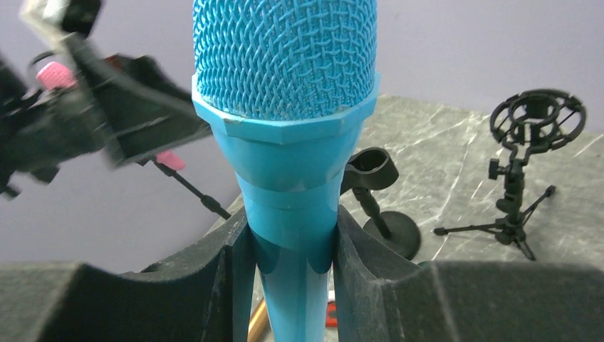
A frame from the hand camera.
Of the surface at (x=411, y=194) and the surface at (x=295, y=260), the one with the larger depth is the surface at (x=411, y=194).
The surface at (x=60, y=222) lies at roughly 624 mm from the camera.
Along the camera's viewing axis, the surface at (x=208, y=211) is 846 mm out.
